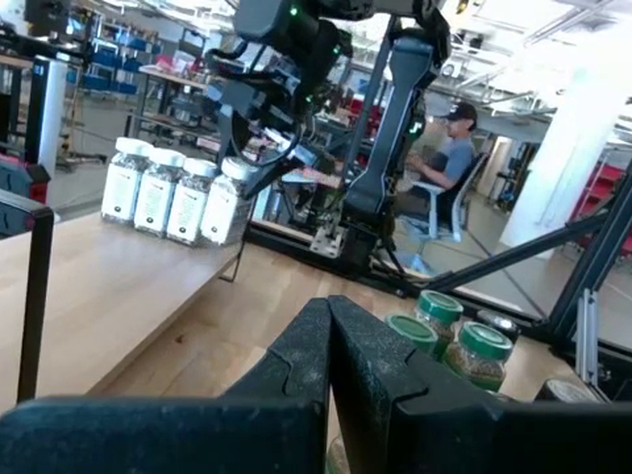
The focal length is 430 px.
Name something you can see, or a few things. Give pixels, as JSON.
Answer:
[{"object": "person", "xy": [454, 138]}]

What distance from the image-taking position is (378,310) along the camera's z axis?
26.44 inches

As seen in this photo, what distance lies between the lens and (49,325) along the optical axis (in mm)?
308

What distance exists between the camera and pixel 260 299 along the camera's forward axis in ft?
1.884

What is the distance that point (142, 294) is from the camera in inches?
15.61

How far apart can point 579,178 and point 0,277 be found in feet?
14.243

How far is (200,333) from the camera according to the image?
0.447 metres

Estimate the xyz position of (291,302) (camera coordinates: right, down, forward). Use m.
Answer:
(-0.035, 0.091, 0.597)

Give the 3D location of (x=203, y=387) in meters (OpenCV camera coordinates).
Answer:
(-0.100, 0.134, 0.369)

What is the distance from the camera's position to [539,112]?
413.3 centimetres

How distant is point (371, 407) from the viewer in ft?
0.226

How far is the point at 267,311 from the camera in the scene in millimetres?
548

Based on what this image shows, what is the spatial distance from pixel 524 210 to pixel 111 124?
13.269 ft

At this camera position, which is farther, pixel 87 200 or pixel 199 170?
pixel 87 200

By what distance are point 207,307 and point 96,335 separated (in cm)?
19.6

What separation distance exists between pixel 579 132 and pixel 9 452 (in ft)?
14.734

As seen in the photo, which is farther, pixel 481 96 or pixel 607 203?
pixel 481 96
